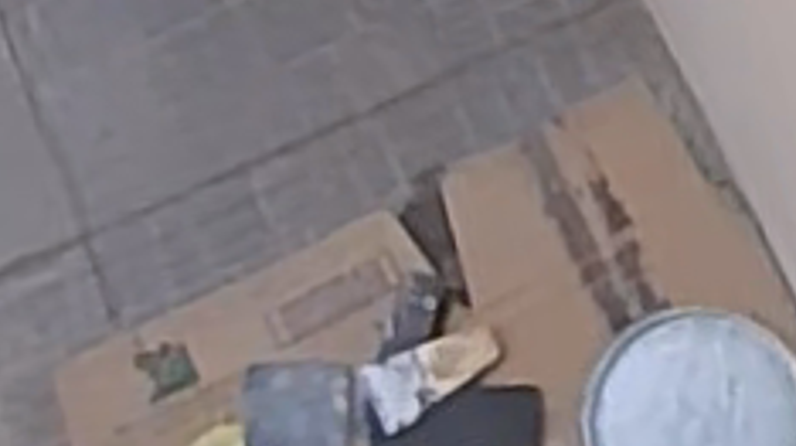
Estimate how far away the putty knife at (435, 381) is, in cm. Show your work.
Opposite edges: (362, 408), (498, 342)
True size across the line of sight ≈ 10.6 cm
Size in pixels = √((498 - 362)² + (408 - 342)²) = 151 px
Focal length ≈ 1960 px
Distance from the camera = focal length × true size / size in pixels = 1960 × 10.6 / 151 = 137.6 cm
